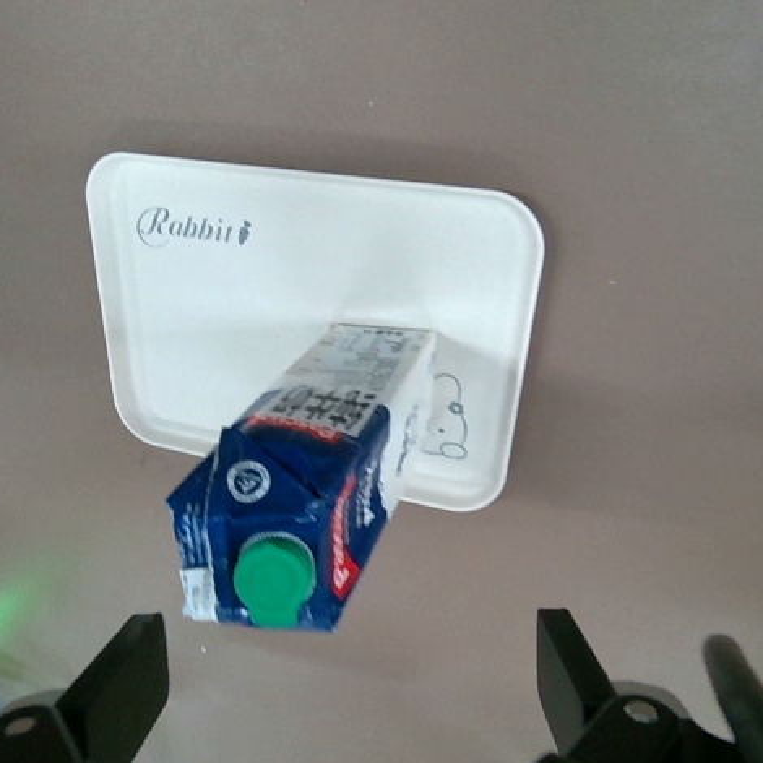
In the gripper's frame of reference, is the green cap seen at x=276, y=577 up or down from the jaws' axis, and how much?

0.024 m down.

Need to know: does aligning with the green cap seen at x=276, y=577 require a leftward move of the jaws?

Yes

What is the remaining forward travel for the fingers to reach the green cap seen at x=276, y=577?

0.086 m forward.

